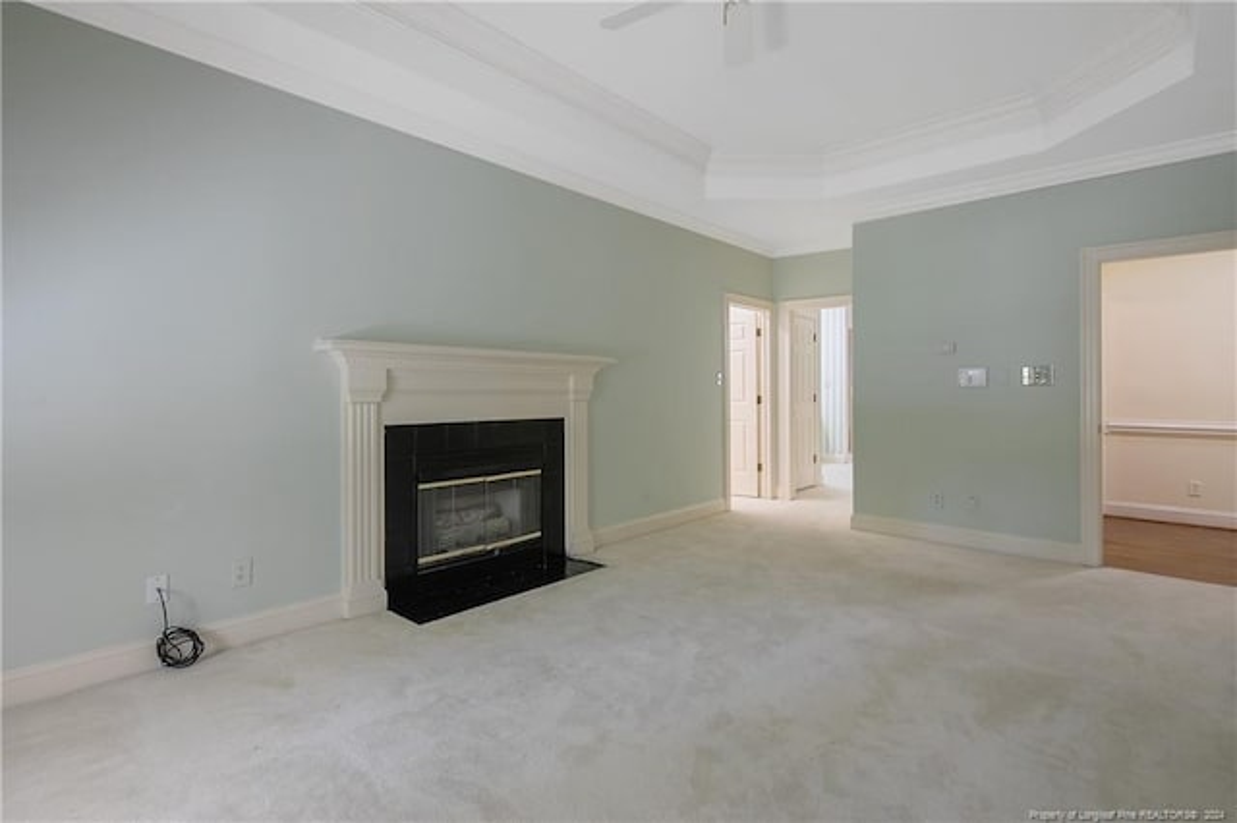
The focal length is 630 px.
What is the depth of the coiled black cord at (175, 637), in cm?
260.9
